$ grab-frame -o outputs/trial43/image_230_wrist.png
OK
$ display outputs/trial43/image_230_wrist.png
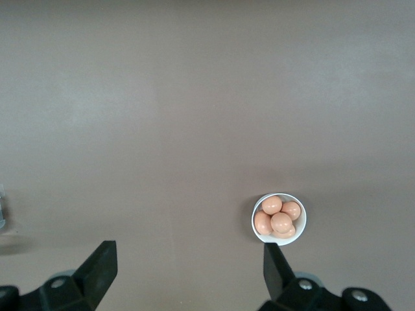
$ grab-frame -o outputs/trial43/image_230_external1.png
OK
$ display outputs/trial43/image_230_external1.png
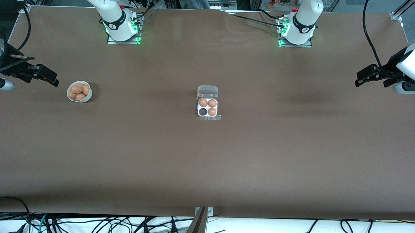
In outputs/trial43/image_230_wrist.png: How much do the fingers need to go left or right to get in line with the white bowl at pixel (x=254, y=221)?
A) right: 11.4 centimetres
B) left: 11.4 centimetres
A
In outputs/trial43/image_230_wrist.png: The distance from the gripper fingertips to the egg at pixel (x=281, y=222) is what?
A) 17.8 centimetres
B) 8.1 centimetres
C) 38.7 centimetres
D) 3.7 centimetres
C
